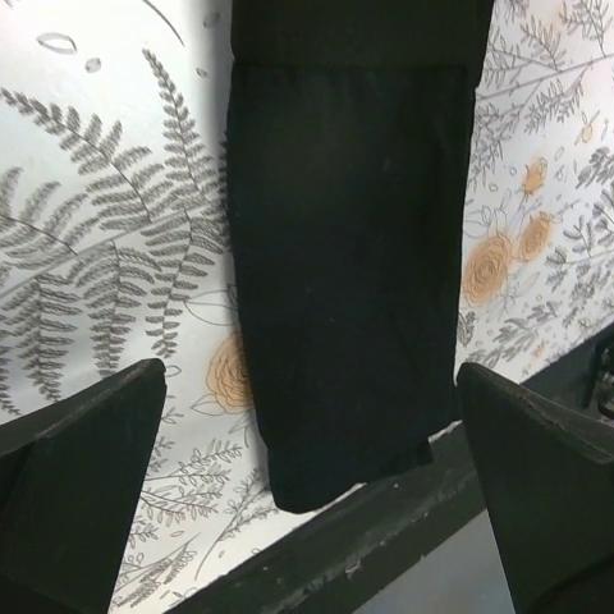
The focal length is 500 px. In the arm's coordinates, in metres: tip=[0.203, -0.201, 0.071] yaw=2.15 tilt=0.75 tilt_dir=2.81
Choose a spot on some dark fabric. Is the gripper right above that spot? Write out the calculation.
Dark fabric: at (348, 156)
Spot straight below the gripper: (224, 308)
Offset right in the picture ≈ 0.038 m
Offset up in the picture ≈ 0.055 m
Picture right, in the arm's axes = (cos(yaw), sin(yaw)) = (cos(2.15), sin(2.15)) = (-0.547, 0.837)
Picture up, in the arm's axes = (-sin(yaw), cos(yaw)) = (-0.837, -0.547)
Move = offset right · picture right + offset up · picture up = 0.038 · (-0.547, 0.837) + 0.055 · (-0.837, -0.547) = (-0.067, 0.002) m
Goal = tip + move = (0.203, -0.201) + (-0.067, 0.002) = (0.136, -0.199) m
Length of the move = √((-0.067)² + 0.002²) = 0.067 m
Lined up (within 0.02 m)? 0.067 ≥ 0.02, so no
